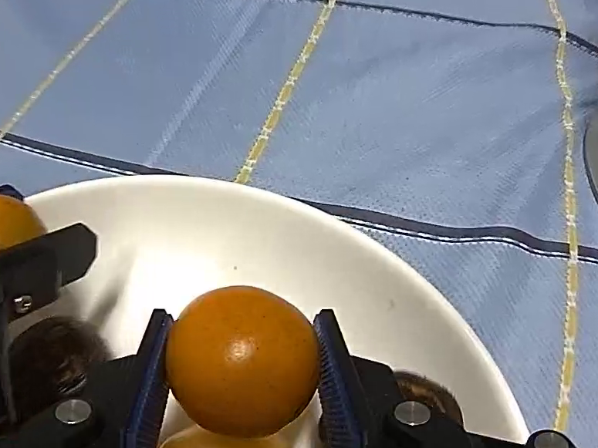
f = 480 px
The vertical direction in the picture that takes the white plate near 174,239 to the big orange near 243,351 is down.
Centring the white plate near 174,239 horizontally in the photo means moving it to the right.
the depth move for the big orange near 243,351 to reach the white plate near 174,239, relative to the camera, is farther
